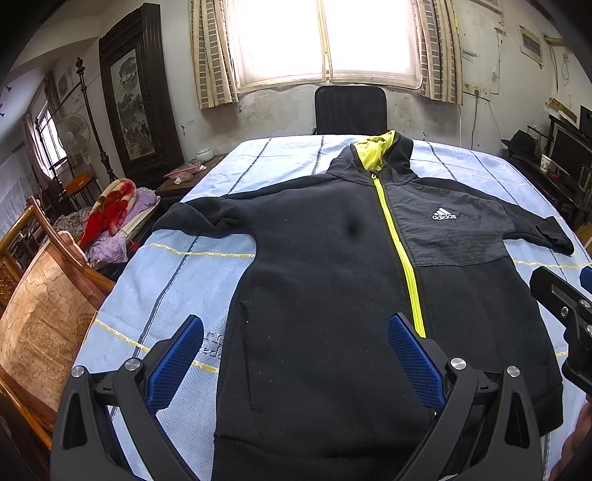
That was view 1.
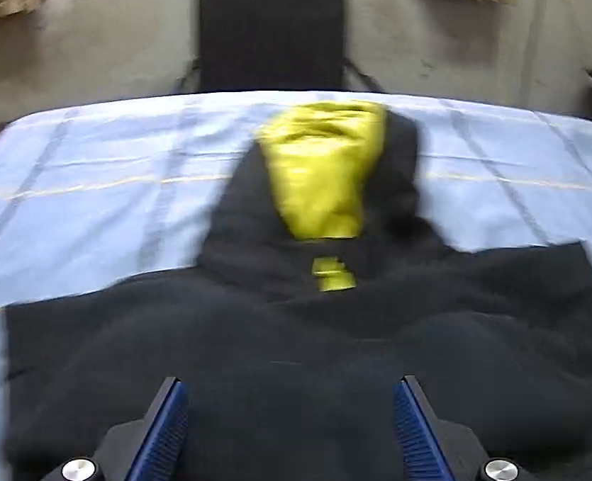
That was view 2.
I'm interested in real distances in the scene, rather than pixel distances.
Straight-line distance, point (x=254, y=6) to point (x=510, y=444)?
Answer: ~117.8 cm
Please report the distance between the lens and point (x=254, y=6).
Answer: ~106.7 cm
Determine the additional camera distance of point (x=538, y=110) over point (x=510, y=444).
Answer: ~114.4 cm
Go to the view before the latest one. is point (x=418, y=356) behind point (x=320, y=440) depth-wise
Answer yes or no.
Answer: no
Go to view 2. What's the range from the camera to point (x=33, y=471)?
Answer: ~15.1 cm
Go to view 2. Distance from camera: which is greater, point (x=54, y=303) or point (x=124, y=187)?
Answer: point (x=124, y=187)
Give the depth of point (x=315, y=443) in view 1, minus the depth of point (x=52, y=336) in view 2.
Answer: -8.9 cm
